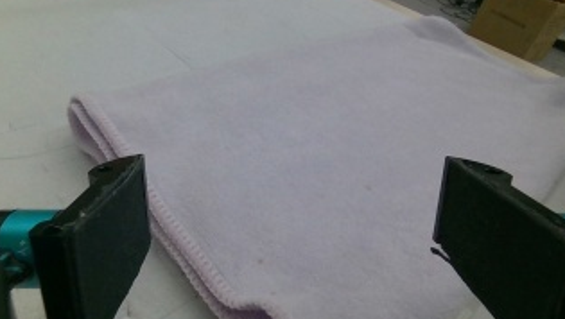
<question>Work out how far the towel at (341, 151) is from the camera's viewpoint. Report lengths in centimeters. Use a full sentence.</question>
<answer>The depth of the towel at (341, 151) is 23.8 centimeters.</answer>
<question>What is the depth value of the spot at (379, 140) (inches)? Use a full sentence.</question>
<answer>The z-distance from the camera to the spot at (379, 140) is 10.1 inches.</answer>
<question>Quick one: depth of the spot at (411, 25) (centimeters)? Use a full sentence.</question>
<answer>Relative to the camera, the spot at (411, 25) sits at a depth of 44.1 centimeters.</answer>
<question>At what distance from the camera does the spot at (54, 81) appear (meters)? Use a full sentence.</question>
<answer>The z-distance from the camera to the spot at (54, 81) is 0.227 meters.</answer>
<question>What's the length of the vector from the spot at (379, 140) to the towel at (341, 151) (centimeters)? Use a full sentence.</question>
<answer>Measured in 3D, the distance from the spot at (379, 140) to the towel at (341, 151) is 3.3 centimeters.</answer>
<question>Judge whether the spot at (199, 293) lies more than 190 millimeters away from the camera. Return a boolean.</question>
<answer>false</answer>
